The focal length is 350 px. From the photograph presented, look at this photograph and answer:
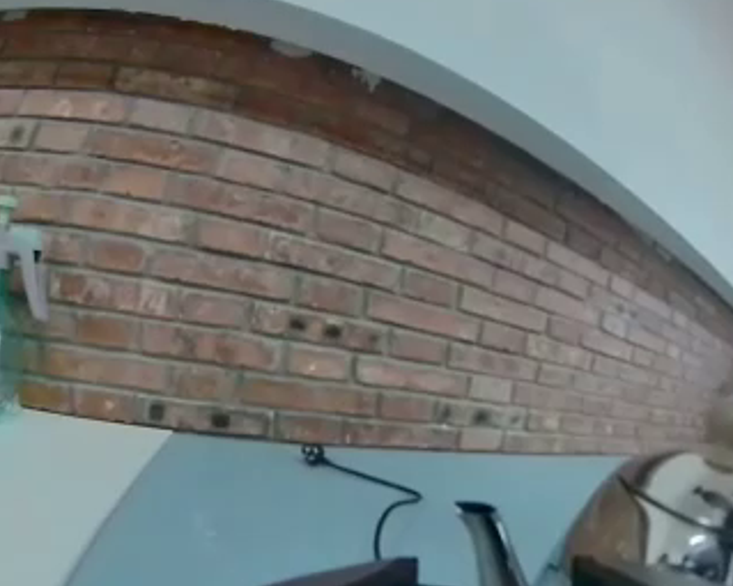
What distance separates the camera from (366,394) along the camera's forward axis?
61.4cm

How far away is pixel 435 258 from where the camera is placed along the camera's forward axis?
0.655 m

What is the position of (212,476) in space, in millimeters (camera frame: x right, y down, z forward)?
(-216, 221, 426)

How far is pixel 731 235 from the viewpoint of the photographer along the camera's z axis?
74.1cm

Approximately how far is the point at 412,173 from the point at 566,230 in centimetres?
37.7

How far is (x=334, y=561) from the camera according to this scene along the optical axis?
0.922 feet

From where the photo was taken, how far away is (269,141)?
60.2 cm

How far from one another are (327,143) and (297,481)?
1.736ft

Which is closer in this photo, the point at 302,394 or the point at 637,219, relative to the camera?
the point at 302,394

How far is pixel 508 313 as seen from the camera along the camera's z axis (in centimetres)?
68.6

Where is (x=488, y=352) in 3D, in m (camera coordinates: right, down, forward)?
(0.241, 0.115, 0.671)

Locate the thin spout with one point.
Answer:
[497, 580]

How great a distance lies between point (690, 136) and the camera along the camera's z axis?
694mm

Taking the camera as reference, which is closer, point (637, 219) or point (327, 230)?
point (327, 230)

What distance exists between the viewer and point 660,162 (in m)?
0.652

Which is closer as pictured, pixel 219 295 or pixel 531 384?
pixel 219 295

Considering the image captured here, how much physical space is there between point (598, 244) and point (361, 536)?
0.823 meters

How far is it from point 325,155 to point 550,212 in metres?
0.475
